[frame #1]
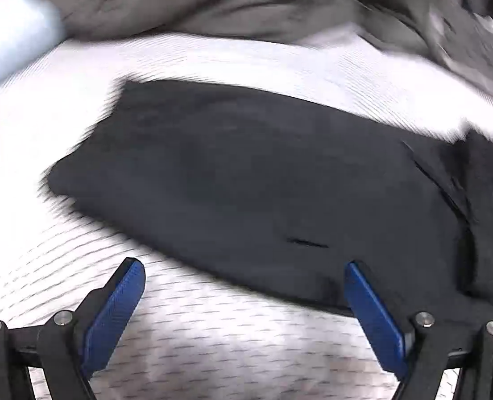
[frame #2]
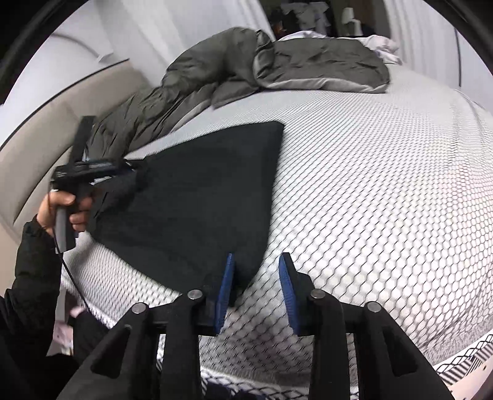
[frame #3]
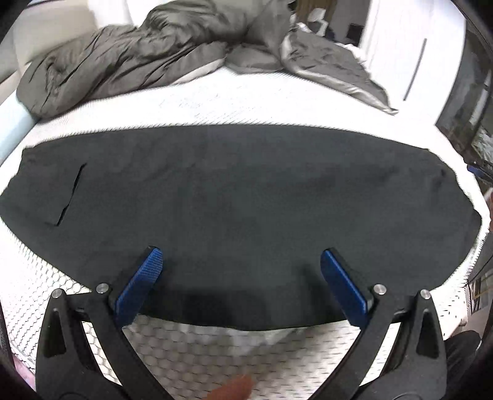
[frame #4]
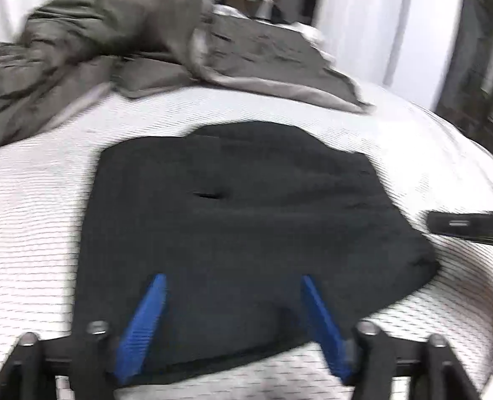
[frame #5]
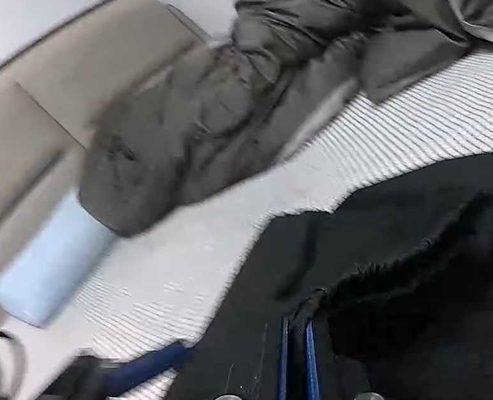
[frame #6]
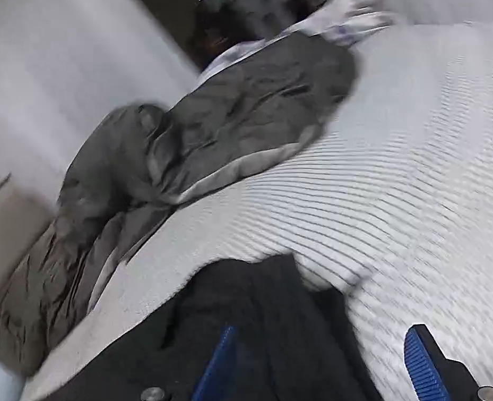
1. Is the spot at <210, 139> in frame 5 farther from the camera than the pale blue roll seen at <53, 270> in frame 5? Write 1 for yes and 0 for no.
0
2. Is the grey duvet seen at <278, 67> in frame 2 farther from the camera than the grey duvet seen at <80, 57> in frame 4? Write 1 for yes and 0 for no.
1
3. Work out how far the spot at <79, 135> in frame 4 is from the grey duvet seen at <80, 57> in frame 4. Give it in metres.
0.295
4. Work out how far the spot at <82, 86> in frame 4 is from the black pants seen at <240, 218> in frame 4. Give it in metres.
0.561
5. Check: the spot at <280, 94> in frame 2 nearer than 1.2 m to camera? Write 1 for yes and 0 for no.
1
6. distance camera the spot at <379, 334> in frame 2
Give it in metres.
0.047
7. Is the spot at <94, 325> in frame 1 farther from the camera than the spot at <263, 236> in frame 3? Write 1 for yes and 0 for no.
0
